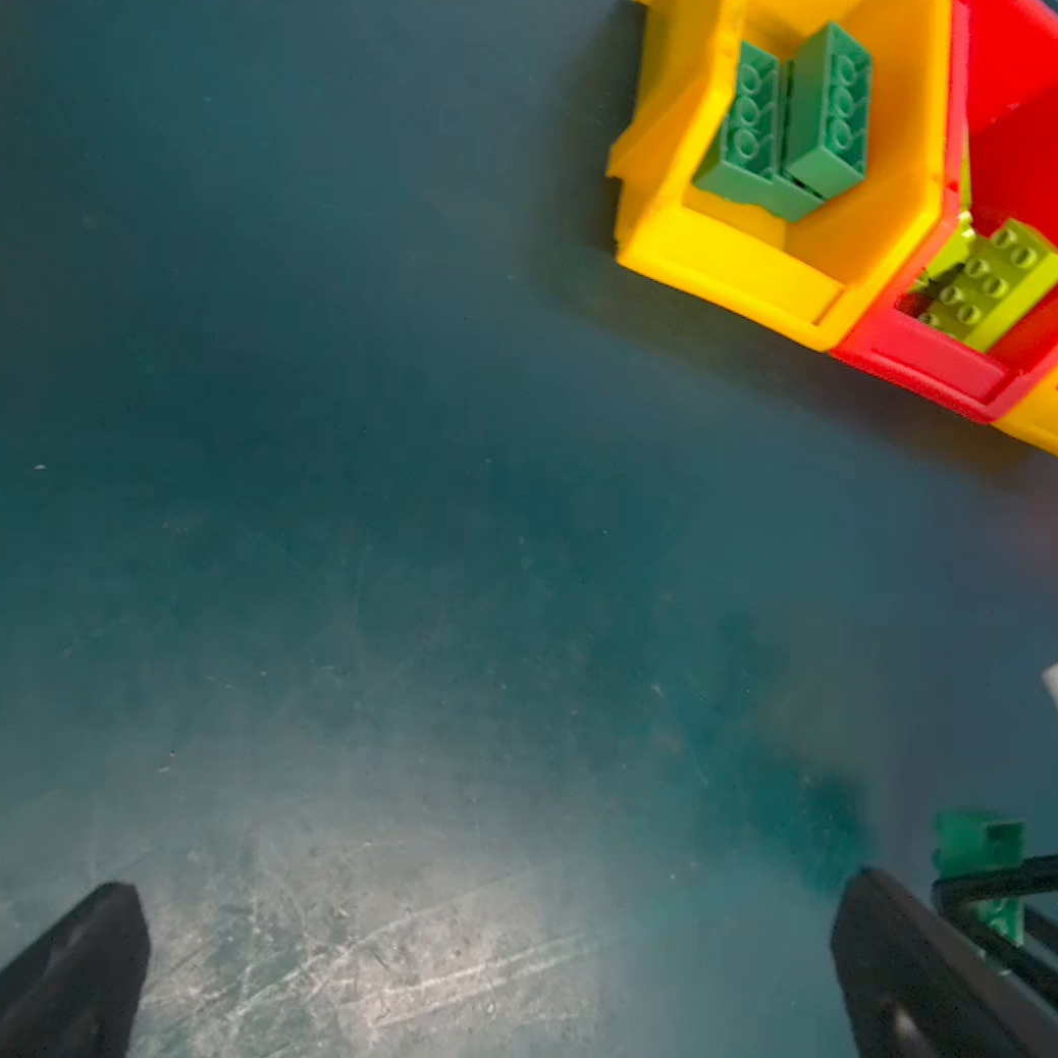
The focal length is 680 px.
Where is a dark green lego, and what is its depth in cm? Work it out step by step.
Position in the image: (826, 138)
Edges: (788, 108), (868, 113)
Size in the image = sqrt((868 - 788)^2 + (113 - 108)^2) = 80 px
True size: about 3.9 cm
Distance = focal length * true size / size in the image = 680 * 3.9 / 80 = 33.1 cm
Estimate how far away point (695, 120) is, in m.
0.258
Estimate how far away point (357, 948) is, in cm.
24.4
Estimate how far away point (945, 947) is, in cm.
7.6
